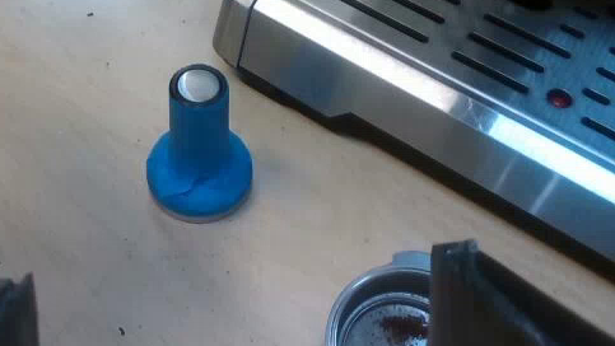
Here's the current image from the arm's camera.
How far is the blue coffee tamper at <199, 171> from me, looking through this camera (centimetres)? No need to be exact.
Close to 35 cm.
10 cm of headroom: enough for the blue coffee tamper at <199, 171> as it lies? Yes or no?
Yes
